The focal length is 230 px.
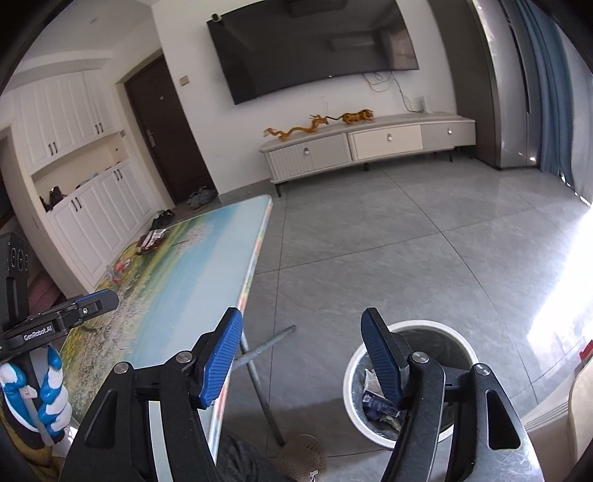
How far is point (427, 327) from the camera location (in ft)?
1.227

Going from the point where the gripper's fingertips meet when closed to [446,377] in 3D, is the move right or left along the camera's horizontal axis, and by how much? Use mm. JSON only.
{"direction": "right", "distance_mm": 55}

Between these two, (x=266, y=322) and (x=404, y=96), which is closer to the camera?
(x=266, y=322)

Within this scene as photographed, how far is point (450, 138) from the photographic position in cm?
139.5

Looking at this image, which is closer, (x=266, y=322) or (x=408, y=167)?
(x=266, y=322)

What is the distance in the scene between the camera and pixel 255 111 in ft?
5.160

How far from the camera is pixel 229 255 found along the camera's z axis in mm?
385

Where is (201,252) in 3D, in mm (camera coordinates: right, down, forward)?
(-198, 0, 427)

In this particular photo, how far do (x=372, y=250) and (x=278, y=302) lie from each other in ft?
1.514

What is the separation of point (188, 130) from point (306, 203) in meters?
1.865

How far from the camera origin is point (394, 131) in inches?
55.70

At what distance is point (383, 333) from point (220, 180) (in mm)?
2167

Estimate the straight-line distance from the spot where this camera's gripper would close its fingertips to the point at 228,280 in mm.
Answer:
230

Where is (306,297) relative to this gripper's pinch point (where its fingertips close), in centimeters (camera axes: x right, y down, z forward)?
(2.0, 13.6, 74.5)

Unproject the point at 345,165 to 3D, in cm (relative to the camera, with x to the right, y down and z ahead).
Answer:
(33.2, -65.1, 159.9)

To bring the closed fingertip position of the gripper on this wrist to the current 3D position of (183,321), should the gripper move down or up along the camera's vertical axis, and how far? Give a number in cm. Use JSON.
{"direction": "down", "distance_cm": 6.2}

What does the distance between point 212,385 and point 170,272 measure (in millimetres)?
403

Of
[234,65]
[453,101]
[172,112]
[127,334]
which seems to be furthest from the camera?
[172,112]

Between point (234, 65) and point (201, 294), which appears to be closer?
point (201, 294)

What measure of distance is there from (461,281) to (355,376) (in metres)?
0.610

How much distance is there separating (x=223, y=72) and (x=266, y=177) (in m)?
1.029

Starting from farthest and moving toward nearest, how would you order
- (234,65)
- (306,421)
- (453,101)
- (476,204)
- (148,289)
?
1. (453,101)
2. (234,65)
3. (476,204)
4. (306,421)
5. (148,289)

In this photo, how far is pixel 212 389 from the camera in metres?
0.070

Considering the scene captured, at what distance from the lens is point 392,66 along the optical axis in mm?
1268

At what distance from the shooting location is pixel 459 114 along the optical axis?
144.4 cm

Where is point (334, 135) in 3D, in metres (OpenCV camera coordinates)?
(0.232, -0.829, 1.462)

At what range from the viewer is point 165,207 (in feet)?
8.499
